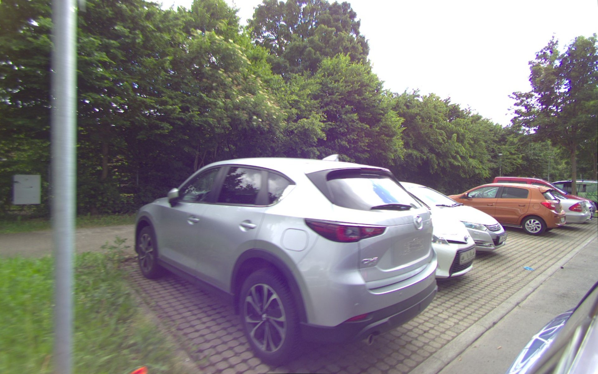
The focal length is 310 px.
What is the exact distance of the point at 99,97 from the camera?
7.36m

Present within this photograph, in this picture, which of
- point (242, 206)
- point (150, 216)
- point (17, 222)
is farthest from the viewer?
point (17, 222)

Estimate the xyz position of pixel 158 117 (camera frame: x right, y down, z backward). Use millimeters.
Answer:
(-3894, -1815, -8828)

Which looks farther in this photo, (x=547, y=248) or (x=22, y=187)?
(x=22, y=187)

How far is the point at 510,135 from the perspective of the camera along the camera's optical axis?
31296mm

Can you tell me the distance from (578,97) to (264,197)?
63.4 ft

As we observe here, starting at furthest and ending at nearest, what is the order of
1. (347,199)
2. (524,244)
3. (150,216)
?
1. (524,244)
2. (150,216)
3. (347,199)

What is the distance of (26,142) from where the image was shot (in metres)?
10.6

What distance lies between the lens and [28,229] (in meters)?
7.19

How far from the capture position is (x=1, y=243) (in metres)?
5.80

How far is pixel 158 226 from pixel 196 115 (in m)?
5.46

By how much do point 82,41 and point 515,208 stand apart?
1138 cm

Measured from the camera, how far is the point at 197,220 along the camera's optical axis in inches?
133

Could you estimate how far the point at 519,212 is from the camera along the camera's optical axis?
9.54 metres

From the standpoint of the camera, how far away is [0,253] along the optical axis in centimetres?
508

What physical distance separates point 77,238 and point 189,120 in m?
4.08

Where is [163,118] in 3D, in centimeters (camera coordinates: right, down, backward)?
(-412, -196, -972)

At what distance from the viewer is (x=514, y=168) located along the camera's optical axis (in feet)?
97.1

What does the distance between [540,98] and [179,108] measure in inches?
709

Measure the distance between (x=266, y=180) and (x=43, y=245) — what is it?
5.42 m

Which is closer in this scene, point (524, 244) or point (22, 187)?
point (524, 244)

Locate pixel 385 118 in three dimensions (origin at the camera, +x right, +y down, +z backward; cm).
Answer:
(467, -323, -1594)
